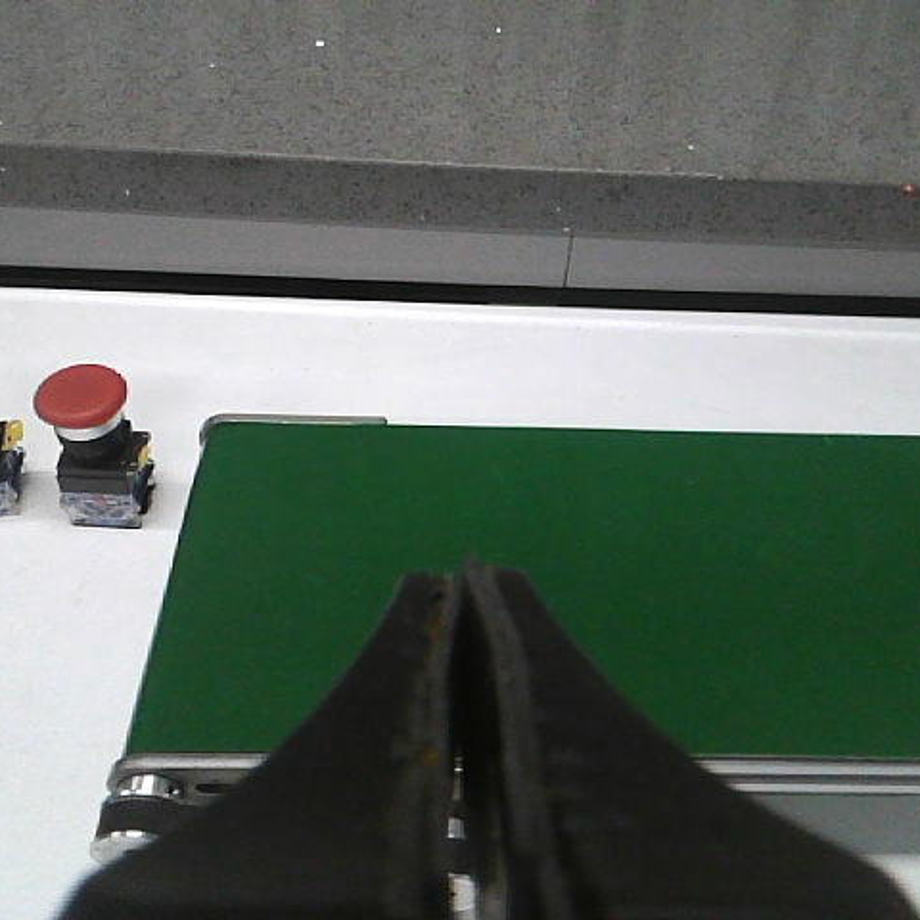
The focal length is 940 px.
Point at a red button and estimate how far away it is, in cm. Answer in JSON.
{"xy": [81, 393], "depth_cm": 40.6}
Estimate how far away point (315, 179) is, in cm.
52.7
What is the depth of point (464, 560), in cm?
35.6
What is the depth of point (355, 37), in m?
0.640
